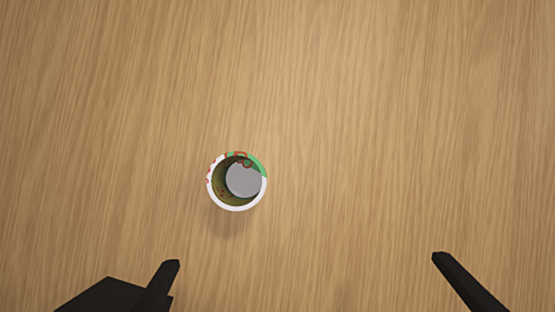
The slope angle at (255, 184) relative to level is 0°.
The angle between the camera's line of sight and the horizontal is 86°.
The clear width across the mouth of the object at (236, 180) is 1 in.
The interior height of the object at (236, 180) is 2 in.
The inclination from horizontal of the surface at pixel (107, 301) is 90°.
